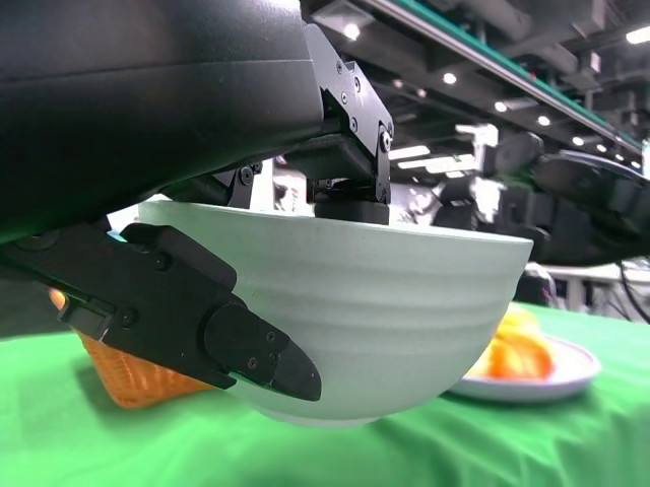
### distance from camera to the surface at (167, 135)? Write numbers in words.
eight centimetres

### How far away does the bowl at (366, 325) sit from the point where this was shot? Write numbers in words.
sixteen centimetres

### Is the surface at (517, 442) less than 10 centimetres away from where the picture was taken? True or false?
false

